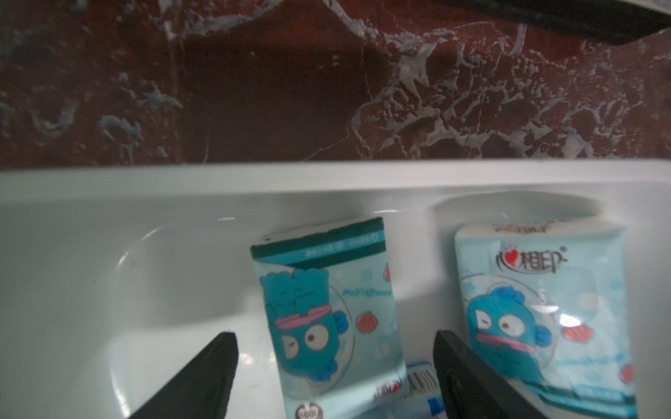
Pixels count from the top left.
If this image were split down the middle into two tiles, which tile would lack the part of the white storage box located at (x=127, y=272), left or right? right
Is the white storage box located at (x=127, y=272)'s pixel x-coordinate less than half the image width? yes
